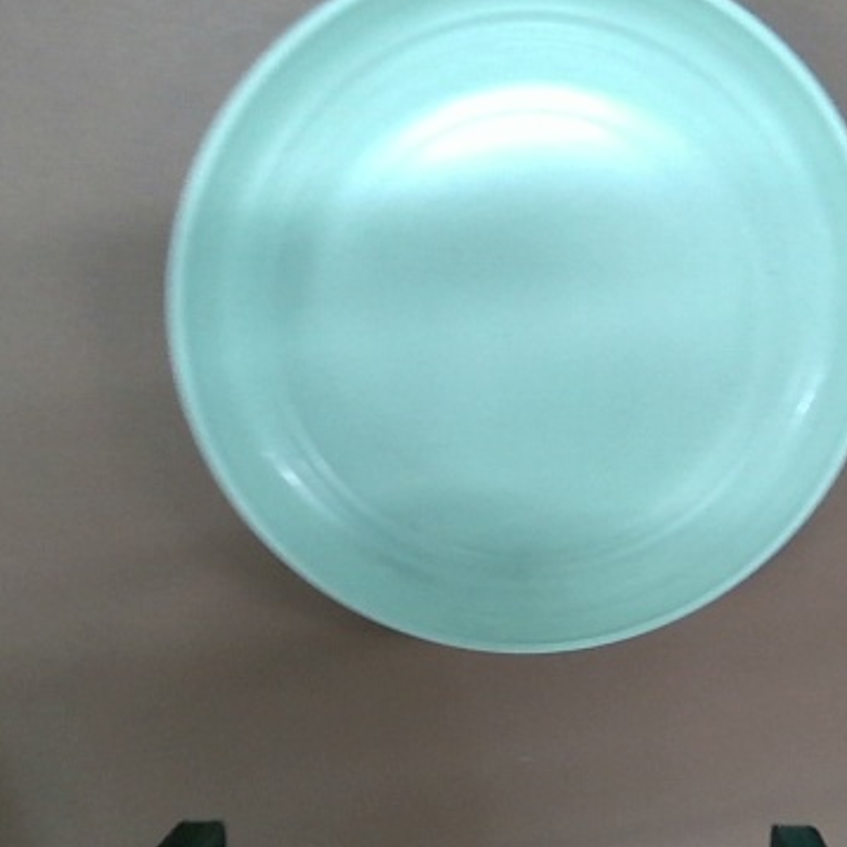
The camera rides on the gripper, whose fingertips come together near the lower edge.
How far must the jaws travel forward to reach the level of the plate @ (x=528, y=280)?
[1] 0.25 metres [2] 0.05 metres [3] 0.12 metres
3
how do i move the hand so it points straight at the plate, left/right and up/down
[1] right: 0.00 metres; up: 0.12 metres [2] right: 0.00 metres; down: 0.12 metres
1
